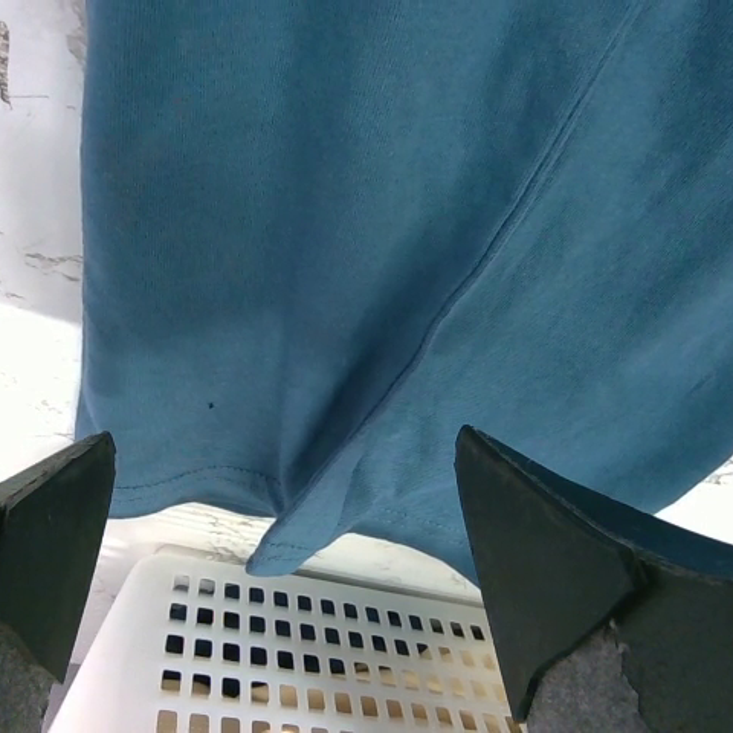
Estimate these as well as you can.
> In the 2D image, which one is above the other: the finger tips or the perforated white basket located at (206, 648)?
The finger tips.
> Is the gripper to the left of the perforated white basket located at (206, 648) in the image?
No.
